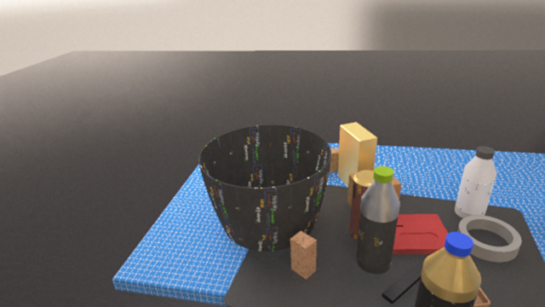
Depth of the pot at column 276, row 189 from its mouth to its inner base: 0.157 meters
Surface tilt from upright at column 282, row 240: 14°
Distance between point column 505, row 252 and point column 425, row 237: 0.128 meters
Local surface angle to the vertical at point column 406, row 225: 89°
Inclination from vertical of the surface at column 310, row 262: 0°
